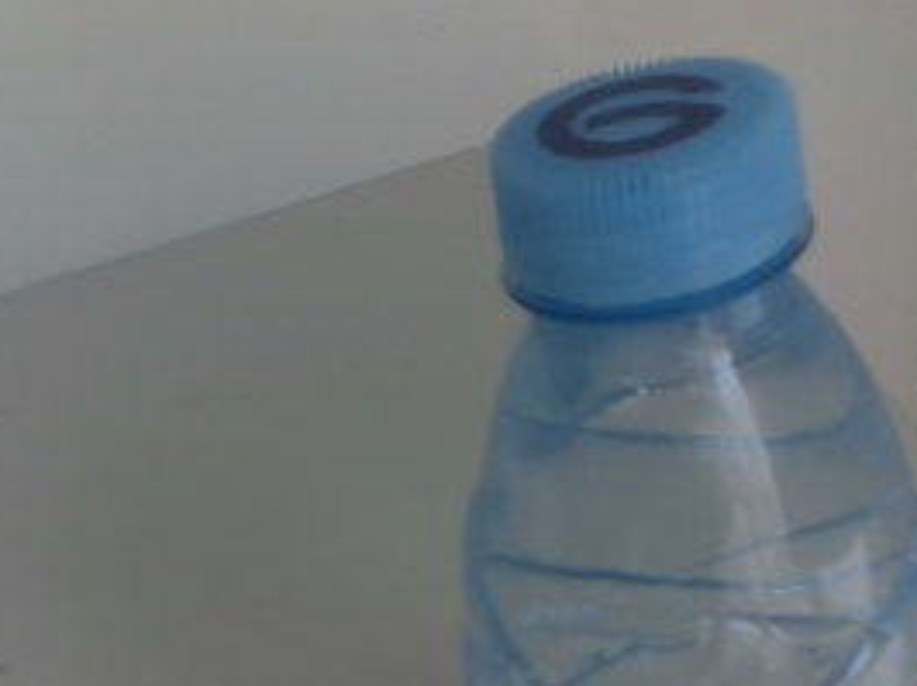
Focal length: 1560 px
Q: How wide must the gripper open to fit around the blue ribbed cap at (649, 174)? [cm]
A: 3.0
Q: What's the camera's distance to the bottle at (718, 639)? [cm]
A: 17.0
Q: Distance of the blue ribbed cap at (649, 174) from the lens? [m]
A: 0.150
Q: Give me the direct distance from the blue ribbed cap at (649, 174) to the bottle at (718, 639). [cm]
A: 5.2
